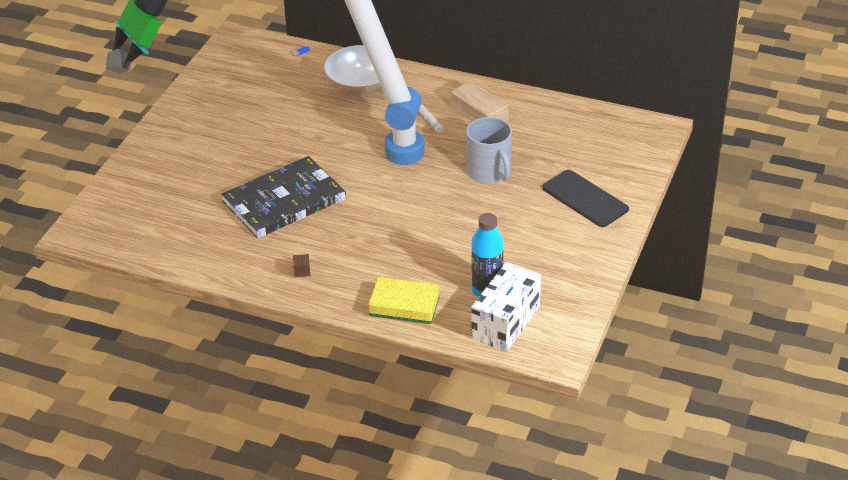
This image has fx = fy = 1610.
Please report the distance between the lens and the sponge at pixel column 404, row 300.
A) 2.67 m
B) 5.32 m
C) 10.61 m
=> A
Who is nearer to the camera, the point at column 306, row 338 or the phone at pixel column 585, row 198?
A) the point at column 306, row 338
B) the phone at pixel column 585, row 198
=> B
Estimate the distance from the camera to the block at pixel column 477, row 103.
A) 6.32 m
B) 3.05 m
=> B
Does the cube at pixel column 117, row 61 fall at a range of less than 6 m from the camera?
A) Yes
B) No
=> A
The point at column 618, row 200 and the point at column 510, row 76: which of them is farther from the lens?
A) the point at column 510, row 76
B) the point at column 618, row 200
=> A
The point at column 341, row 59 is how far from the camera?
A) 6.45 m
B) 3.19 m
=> B
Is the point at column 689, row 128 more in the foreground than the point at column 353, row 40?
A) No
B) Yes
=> B
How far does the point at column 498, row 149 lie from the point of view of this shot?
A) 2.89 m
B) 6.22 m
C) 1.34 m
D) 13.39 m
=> A
